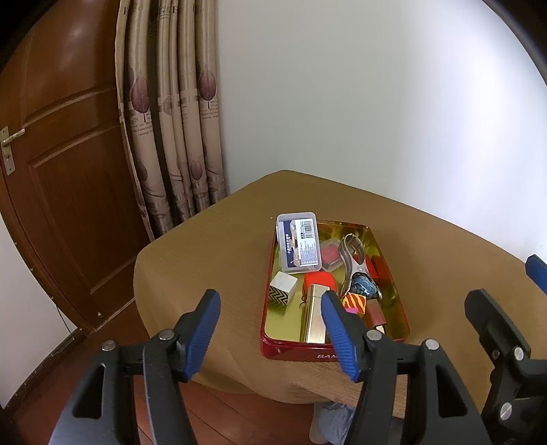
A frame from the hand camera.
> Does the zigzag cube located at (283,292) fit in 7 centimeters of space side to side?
Yes
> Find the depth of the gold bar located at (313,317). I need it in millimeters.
239 millimeters
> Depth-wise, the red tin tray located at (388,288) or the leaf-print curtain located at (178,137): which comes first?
The red tin tray
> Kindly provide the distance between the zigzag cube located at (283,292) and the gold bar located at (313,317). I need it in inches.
2.1 inches
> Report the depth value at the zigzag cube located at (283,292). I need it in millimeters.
270 millimeters
